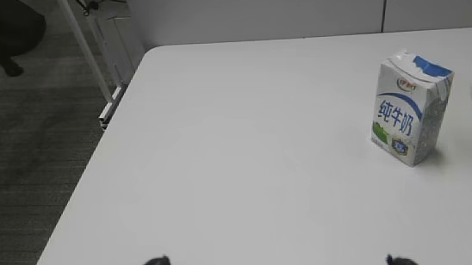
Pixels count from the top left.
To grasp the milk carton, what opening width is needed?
Looks like 6.7 cm.

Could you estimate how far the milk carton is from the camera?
Maybe 40.2 cm.

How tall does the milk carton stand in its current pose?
I'd say 10.6 cm.

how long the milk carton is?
Probably 10.6 cm.

